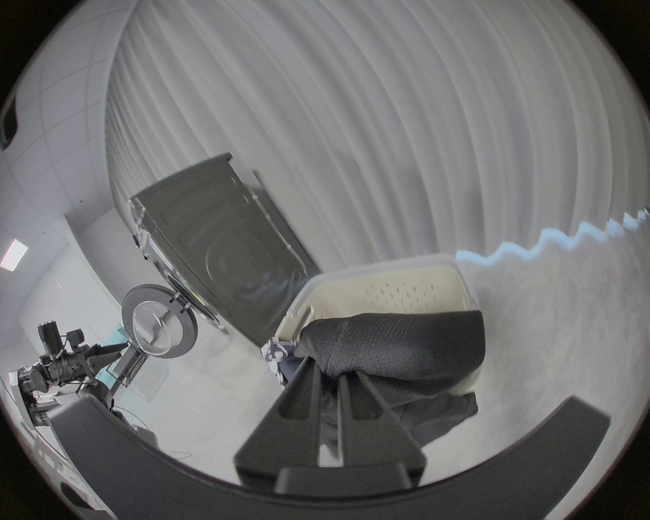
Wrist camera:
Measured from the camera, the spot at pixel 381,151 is 21.2 inches away.
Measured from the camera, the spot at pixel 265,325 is 23.5 inches away.
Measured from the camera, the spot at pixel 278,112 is 20.8 inches away.
